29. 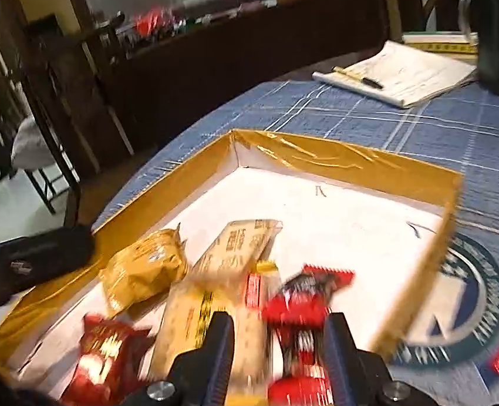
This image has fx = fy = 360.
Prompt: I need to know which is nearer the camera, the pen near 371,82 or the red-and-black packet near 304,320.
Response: the red-and-black packet

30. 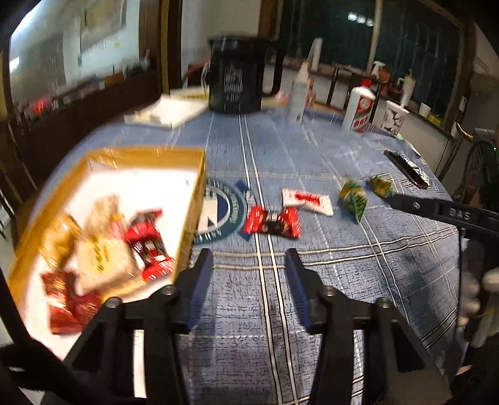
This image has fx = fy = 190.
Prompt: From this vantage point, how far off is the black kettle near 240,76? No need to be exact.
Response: 41 cm

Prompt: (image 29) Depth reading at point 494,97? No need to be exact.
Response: 38 cm

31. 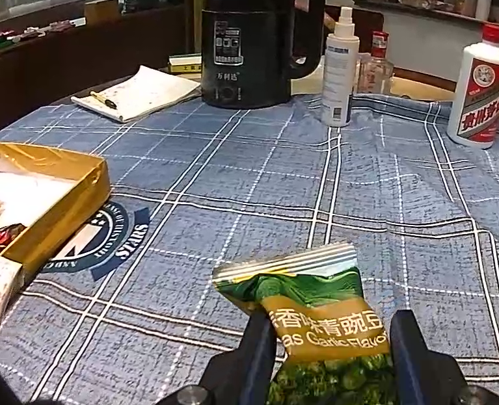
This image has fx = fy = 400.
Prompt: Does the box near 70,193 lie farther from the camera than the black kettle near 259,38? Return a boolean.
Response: false

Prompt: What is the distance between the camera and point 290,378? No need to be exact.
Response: 10 cm

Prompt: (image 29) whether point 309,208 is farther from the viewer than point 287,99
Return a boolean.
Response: false

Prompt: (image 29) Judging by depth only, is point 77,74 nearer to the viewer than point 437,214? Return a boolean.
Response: false

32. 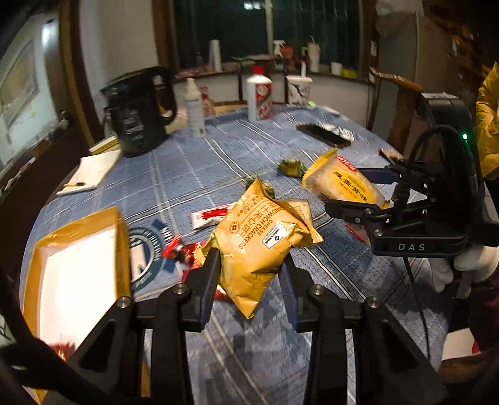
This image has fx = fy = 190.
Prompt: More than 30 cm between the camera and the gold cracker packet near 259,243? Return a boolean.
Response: false

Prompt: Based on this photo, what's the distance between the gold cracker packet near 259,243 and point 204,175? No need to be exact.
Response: 28 cm

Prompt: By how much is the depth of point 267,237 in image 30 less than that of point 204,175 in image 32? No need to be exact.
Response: 14 cm

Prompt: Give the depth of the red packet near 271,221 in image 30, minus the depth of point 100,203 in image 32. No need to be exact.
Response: -10 cm

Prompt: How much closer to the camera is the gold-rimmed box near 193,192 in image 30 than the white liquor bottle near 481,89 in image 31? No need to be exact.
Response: 26 cm

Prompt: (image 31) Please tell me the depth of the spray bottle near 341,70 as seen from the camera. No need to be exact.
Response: 51 cm

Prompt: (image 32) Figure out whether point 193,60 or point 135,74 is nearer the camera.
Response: point 135,74

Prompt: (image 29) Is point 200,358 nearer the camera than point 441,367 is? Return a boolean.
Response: true

